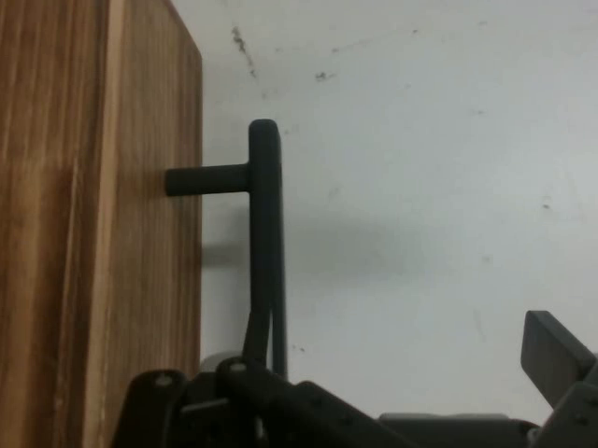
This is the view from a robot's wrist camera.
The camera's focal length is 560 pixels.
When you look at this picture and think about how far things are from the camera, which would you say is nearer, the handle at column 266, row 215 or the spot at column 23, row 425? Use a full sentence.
Between the spot at column 23, row 425 and the handle at column 266, row 215, the nearer to the camera turns out to be the spot at column 23, row 425.
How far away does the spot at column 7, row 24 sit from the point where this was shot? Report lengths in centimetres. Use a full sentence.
The depth of the spot at column 7, row 24 is 21.8 centimetres.
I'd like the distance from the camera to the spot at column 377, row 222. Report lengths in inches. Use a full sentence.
The distance between the lens and the spot at column 377, row 222 is 12.6 inches.
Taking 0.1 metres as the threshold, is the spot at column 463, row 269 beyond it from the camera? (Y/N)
Y
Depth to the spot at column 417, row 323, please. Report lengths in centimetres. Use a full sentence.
The spot at column 417, row 323 is at a depth of 30.3 centimetres.
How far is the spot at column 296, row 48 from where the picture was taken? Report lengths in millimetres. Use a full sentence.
From the lens, the spot at column 296, row 48 is about 359 millimetres away.
